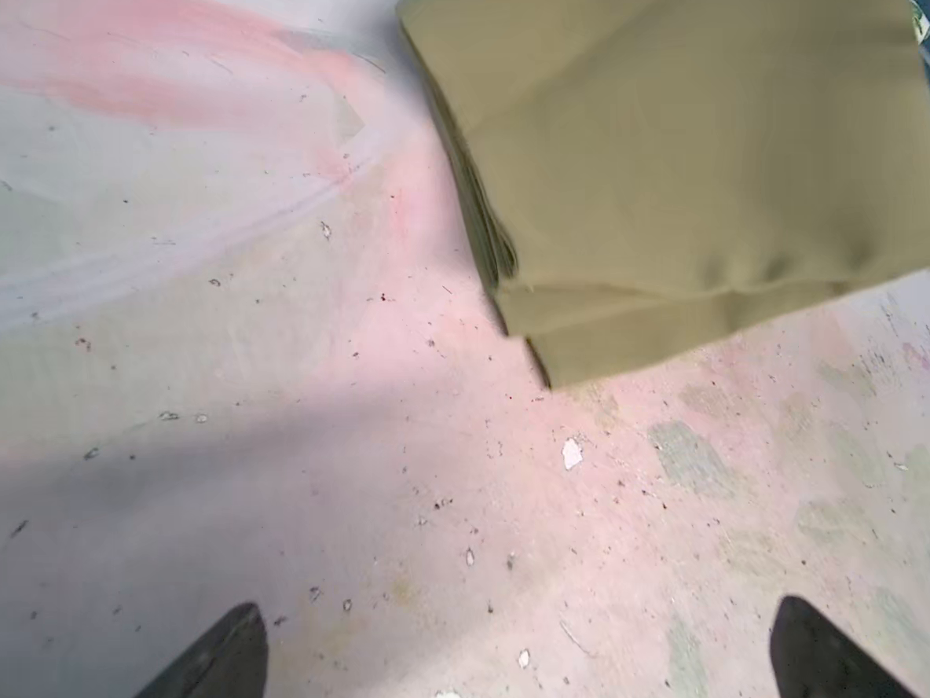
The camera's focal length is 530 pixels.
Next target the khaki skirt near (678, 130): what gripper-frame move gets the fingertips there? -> Right by 6.4 centimetres, then up by 4.8 centimetres, then forward by 15.7 centimetres.
